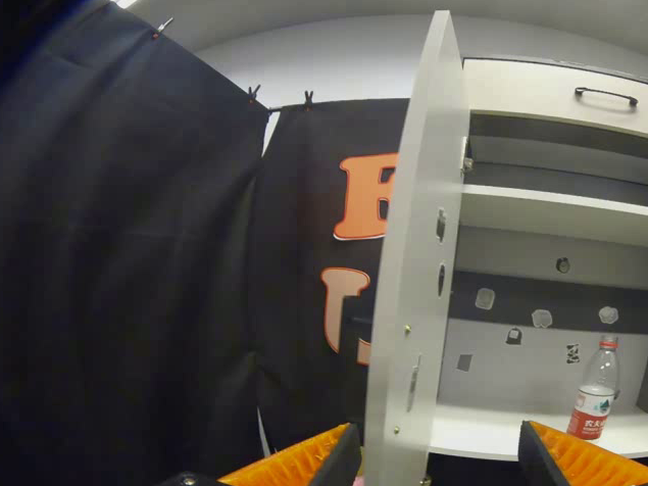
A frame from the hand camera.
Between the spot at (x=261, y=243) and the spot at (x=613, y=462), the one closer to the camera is the spot at (x=613, y=462).
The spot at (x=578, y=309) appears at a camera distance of 51.3 cm.
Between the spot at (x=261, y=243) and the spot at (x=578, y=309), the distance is 86.5 cm.
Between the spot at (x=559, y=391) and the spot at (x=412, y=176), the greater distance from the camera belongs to the spot at (x=559, y=391).
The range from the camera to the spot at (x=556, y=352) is 51.6 cm.
